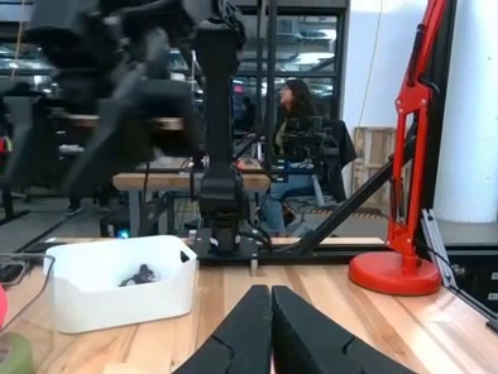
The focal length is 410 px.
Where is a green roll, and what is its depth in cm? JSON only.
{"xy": [1, 367], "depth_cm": 40.3}
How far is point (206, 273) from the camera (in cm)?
72.4
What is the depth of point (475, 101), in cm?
405.4
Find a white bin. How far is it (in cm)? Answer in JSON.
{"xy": [97, 305], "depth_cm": 51.4}
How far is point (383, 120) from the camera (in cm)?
467.0
